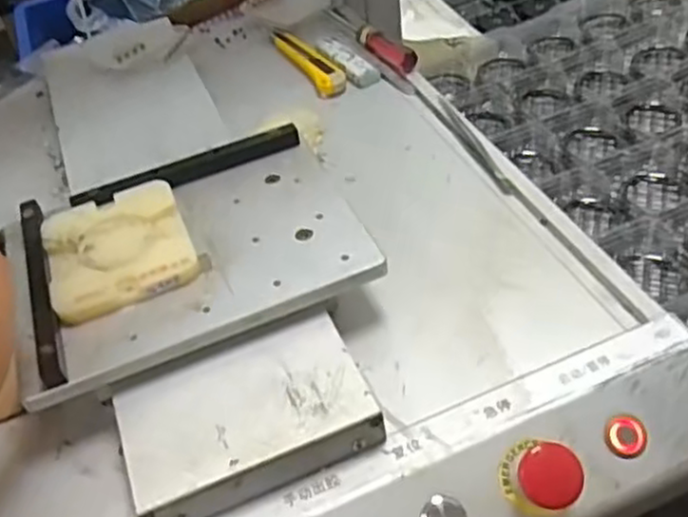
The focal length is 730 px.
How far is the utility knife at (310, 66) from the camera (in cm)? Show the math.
Edges: (277, 30), (336, 96)
Physical size across the line of sight ≈ 7.7 cm
Apparent size = √((336 − 277)² + (96 − 30)²) = 89 px
Distance = focal length × physical size / apparent size = 730 × 7.7 / 89 = 63.2 cm
